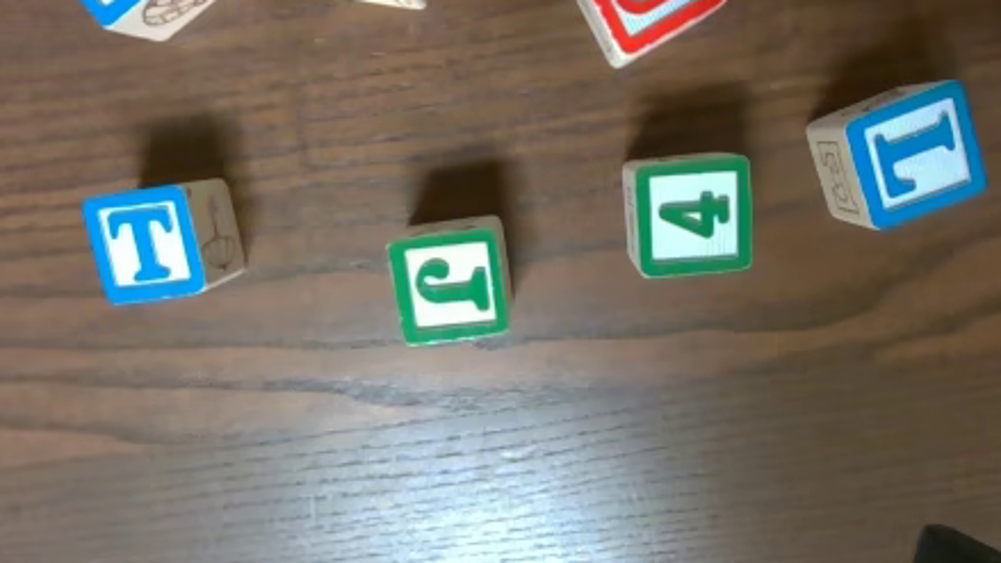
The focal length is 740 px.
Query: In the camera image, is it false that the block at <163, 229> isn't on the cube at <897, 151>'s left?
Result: Yes
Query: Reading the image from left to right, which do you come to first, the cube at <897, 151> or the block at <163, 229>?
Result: The block
